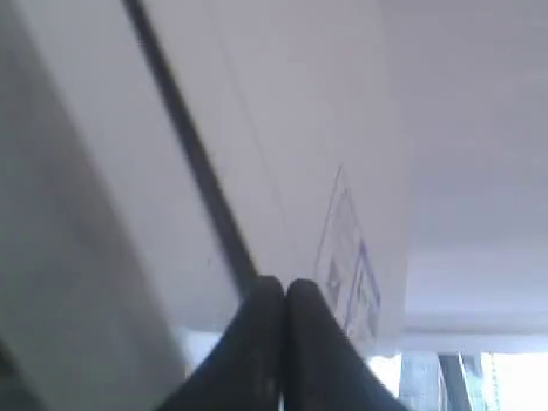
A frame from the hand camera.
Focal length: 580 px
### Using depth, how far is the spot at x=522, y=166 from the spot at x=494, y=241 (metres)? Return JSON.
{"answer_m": 0.118}

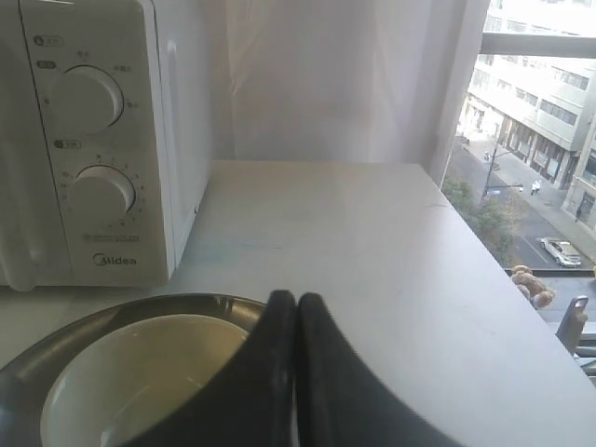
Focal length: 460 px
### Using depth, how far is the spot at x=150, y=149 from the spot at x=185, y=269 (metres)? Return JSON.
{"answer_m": 0.162}

